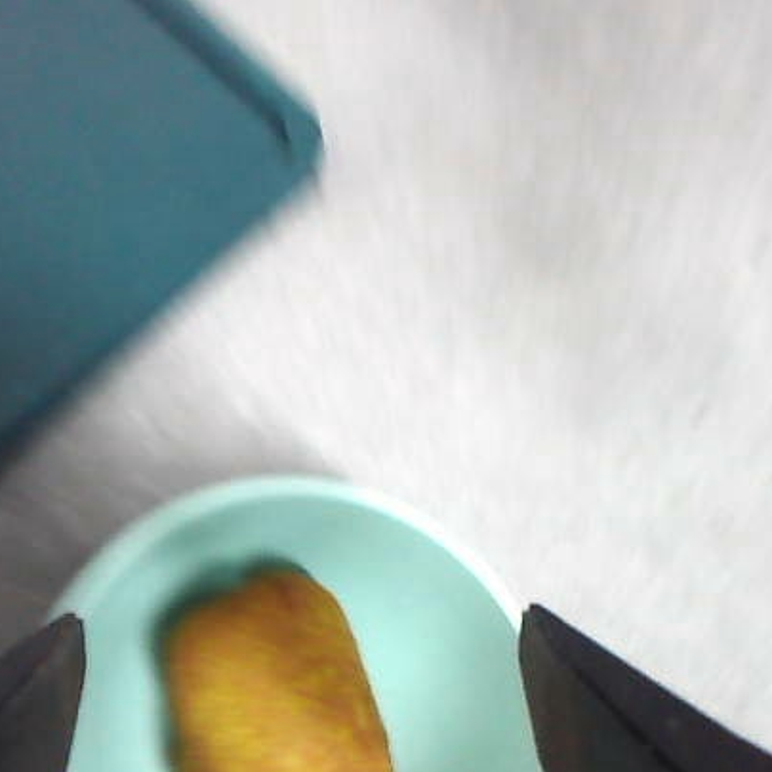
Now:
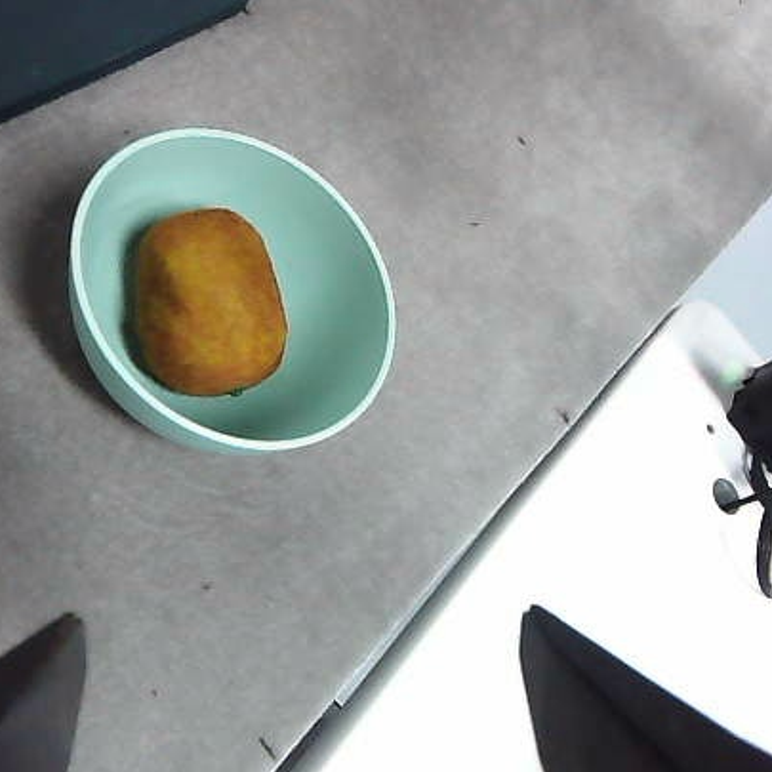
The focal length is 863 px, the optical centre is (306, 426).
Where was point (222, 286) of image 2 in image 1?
[272, 741]
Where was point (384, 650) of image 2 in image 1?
out of view
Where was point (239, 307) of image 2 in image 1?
out of view
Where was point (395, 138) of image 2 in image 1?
[556, 313]
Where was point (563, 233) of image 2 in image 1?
out of view
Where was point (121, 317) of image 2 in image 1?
[161, 738]
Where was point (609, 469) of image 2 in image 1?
out of view
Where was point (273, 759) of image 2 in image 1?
out of view
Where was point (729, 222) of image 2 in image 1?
out of view
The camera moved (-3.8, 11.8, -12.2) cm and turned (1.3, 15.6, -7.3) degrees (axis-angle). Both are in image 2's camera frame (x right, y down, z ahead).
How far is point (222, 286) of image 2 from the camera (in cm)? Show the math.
In image 1: (272, 741)
Lens distortion: small
Without the rotation = (272, 741) rotated by (-1.3, -15.6, 7.3) degrees = (-18, 759)
Disparity in y = 759 - 286 = 473 px
Pixels from centre = 759 - 426 = 333 px
Depth = (focal length · move down - pixels from centre · move ahead) / disparity = (863 · 11.8 - 333 · (-12.2)) / 473 = (10183.4 - (-4062.6)) / 473 = 14246 / 473 = 30.1 cm
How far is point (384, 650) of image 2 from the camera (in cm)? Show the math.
In image 1: out of view, so can't triangulate
Depth by eye ≈ 34.4 cm
